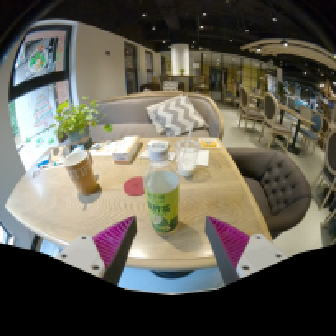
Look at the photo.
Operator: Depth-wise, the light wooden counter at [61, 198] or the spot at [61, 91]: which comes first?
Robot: The light wooden counter at [61, 198].
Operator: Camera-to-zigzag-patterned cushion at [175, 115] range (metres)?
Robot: About 1.29 meters.
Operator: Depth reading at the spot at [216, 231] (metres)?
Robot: About 0.11 meters.
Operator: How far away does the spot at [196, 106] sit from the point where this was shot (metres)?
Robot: About 1.40 meters.
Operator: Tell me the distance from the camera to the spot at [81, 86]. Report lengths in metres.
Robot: About 1.63 meters.
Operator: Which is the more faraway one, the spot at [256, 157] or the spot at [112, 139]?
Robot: The spot at [112, 139].
